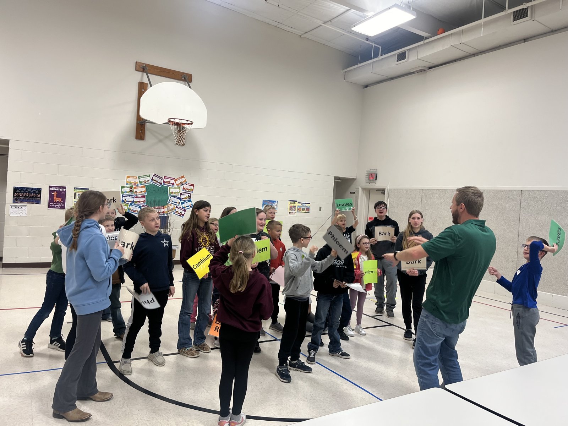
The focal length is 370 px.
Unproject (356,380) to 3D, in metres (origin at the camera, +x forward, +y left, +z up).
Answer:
(3.33, -0.65, -1.49)

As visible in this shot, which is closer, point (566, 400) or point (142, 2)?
point (566, 400)

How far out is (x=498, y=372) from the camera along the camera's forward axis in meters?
1.58

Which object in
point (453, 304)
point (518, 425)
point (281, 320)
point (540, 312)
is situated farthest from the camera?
point (540, 312)

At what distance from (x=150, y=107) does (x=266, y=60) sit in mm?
3384

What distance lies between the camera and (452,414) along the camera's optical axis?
1.24 metres

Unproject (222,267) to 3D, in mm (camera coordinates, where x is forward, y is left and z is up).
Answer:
(2525, 420, -367)

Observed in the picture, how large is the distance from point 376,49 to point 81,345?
1015 centimetres

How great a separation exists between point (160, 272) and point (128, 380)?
0.89 m

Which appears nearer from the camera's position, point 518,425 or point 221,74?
point 518,425

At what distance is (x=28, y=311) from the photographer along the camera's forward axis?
15.0ft

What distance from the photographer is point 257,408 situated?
271 cm

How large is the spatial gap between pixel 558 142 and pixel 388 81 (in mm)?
4637

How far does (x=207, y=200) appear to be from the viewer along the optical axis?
8758 mm

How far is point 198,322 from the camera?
3729mm

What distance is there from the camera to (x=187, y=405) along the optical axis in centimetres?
270

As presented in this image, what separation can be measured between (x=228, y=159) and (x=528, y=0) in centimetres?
680

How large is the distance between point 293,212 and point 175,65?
4488 millimetres

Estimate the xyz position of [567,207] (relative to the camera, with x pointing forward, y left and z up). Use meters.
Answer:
(6.62, -5.03, 0.09)

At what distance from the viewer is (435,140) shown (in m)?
8.94

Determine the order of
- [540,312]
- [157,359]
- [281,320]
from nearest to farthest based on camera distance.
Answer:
[157,359] < [281,320] < [540,312]

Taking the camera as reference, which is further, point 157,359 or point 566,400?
point 157,359

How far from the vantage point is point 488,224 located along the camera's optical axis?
7781mm
